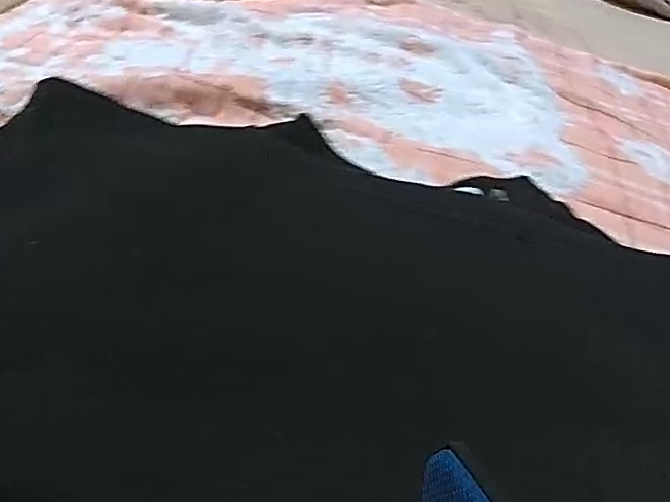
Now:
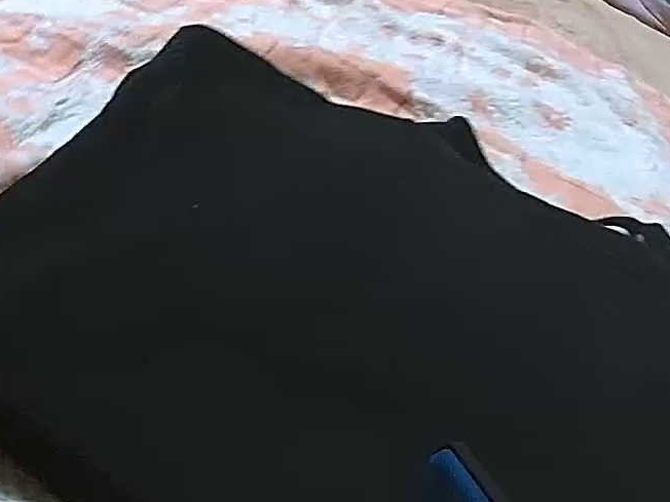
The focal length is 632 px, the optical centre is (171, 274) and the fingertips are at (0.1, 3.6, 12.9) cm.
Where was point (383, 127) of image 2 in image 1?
[224, 138]
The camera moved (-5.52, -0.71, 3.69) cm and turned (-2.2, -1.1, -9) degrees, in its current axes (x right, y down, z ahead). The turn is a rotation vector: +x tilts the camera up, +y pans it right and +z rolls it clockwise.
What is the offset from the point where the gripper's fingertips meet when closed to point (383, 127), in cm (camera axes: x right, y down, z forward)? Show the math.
In image 1: (224, 138)
Lens distortion: too large to triangulate
Estimated depth ~ 27.4 cm
Right of the camera ~ 9.8 cm
Down from the camera ~ -6.7 cm
From the fingertips = (right, down, depth) - fingertips = (9.8, -6.7, 27.4) - (0.1, 3.6, 12.9) = (9.7, -10.3, 14.5) cm
If I closed now, would that point be between the fingertips? no
